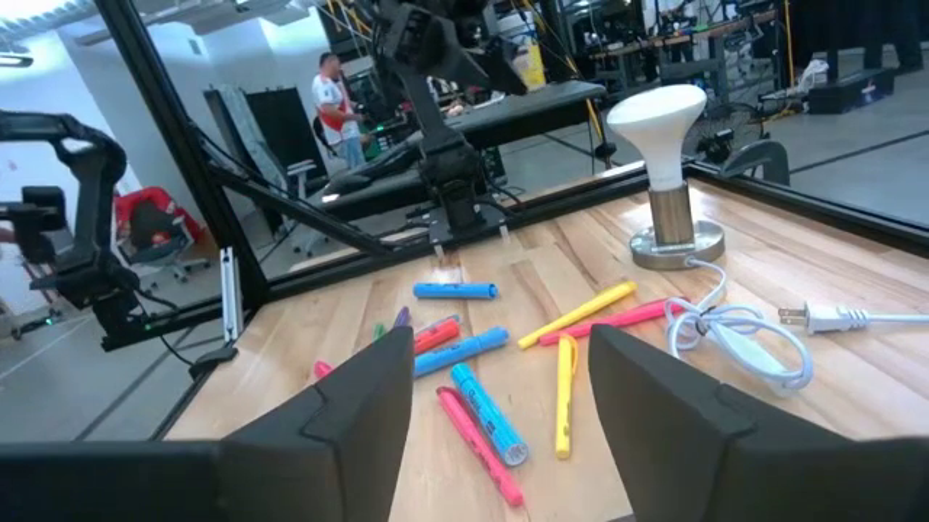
Find: distance between gripper tips and the pink marker at pixel [649, 311]. Report lengths in m.
0.351 metres
Gripper needs to go left or right to reach the yellow marker at pixel [624, 289]?
right
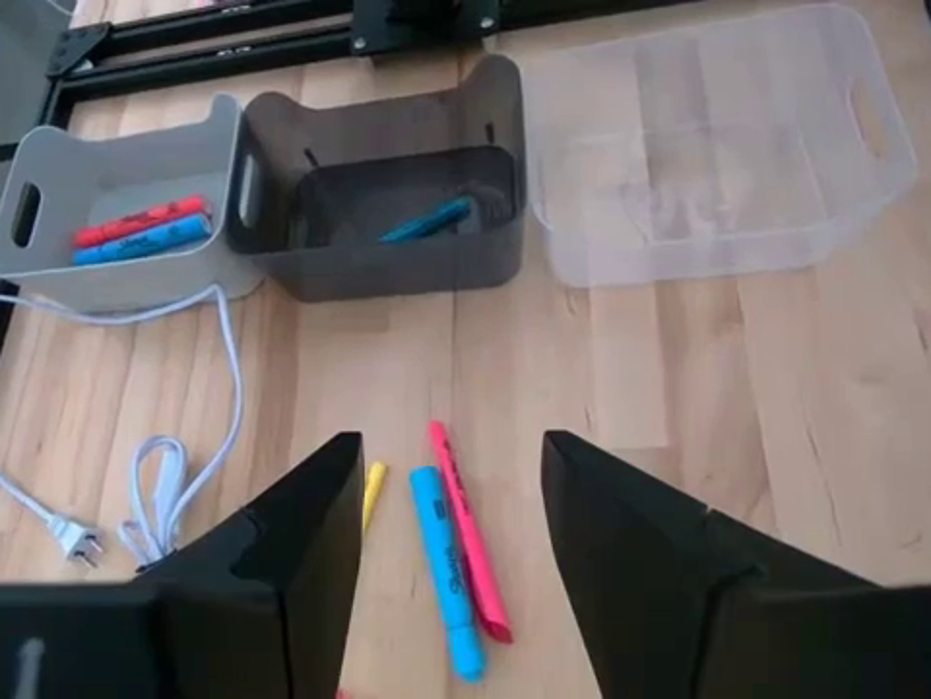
Find: distance between gripper tips and the pink marker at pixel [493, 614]. Report lengths in m.
0.278 metres
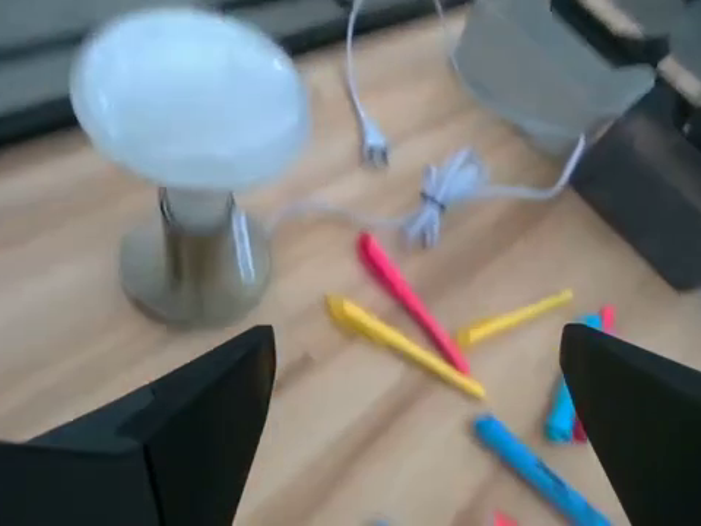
Find: distance between gripper tips and the blue felt marker at pixel [560, 422]. Report lengths in m.
0.289 metres
